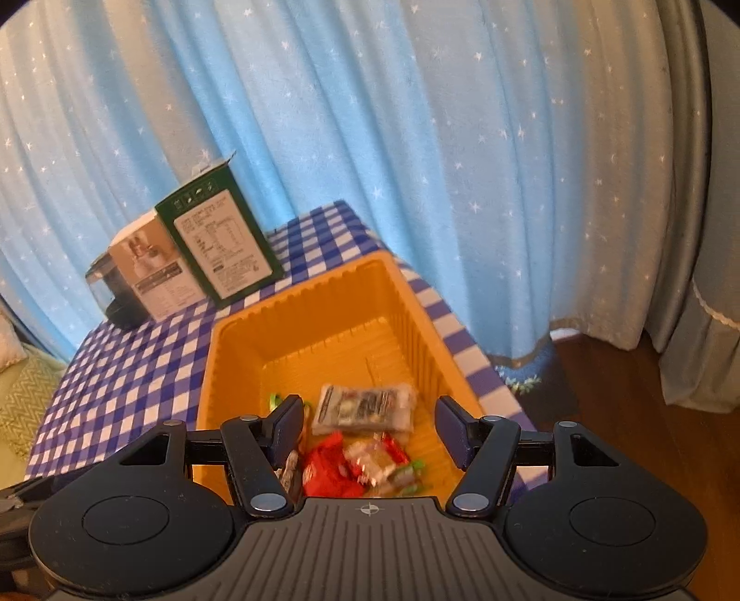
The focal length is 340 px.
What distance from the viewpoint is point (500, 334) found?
1.034 meters

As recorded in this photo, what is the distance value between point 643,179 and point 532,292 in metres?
0.481

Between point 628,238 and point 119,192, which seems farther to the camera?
point 628,238

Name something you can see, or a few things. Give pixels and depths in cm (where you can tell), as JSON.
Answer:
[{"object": "green box", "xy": [218, 241], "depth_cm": 46.9}, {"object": "orange plastic tray", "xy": [350, 315], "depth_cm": 38.3}, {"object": "grey-white packet", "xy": [365, 407], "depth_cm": 27.6}, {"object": "white-and-tan box", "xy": [148, 272], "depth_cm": 53.9}, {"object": "small clear-wrapped candy", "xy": [374, 463]}]

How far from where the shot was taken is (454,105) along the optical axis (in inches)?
24.12

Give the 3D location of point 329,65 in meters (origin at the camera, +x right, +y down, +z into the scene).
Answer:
(-0.086, -0.555, 0.602)

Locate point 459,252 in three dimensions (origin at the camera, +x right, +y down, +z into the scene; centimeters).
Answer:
(23.7, -17.8, 87.2)

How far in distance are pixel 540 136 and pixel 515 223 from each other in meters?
0.232

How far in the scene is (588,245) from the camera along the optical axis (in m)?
0.895

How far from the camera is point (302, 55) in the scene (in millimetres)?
530

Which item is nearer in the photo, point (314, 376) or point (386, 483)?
point (386, 483)

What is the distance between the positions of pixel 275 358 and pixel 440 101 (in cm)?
61.2

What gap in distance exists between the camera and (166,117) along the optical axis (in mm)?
540

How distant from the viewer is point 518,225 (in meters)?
0.777

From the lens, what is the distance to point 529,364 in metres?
1.128

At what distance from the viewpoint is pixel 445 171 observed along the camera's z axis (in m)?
0.729

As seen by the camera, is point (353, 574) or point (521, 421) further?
point (521, 421)

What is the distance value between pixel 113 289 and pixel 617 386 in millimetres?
1465
